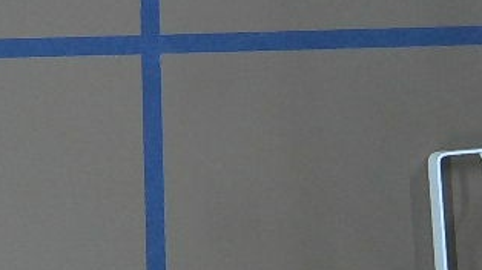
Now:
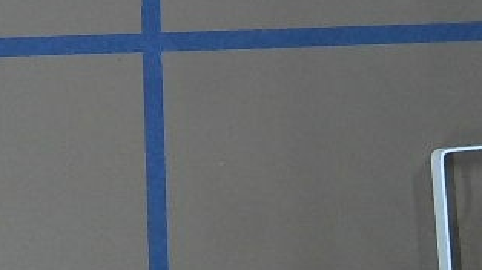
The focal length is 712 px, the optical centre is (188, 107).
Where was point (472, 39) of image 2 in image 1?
[469, 43]
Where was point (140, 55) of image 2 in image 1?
[139, 58]
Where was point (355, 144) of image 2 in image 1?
[352, 147]
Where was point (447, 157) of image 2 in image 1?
[444, 160]
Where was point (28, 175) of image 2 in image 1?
[26, 176]
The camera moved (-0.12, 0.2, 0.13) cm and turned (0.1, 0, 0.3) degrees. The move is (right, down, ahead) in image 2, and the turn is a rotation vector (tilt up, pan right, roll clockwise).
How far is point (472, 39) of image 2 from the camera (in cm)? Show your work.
Same point in image 1: (469, 43)
Lens distortion: small
Corrected for the turn = (469, 43) rotated by (-0.1, 0, -0.3) degrees = (469, 43)
Disparity in y = 43 - 39 = 4 px, too small to triangulate
Estimated depth ≈ 36.8 cm
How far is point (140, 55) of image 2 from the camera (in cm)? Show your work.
Same point in image 1: (139, 58)
Lens distortion: small
Corrected for the turn = (139, 58) rotated by (-0.1, 0, -0.3) degrees = (139, 60)
Disparity in y = 60 - 55 = 5 px, too small to triangulate
Estimated depth ≈ 36.8 cm
